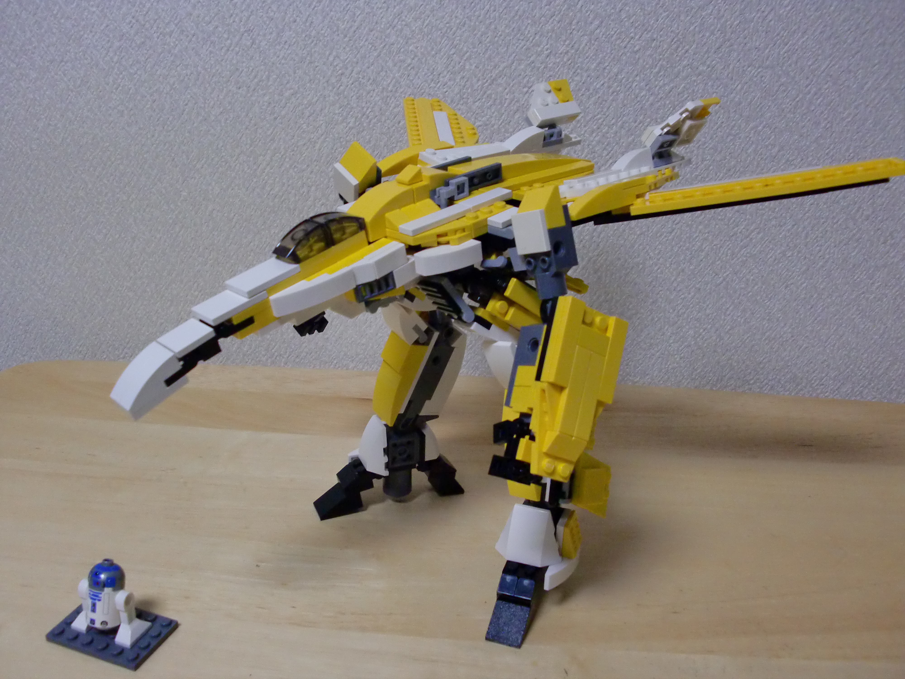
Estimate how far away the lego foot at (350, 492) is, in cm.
53.0
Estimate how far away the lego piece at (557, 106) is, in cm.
50.0
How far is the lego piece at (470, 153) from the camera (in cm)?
44.6
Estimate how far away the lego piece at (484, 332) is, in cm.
40.3
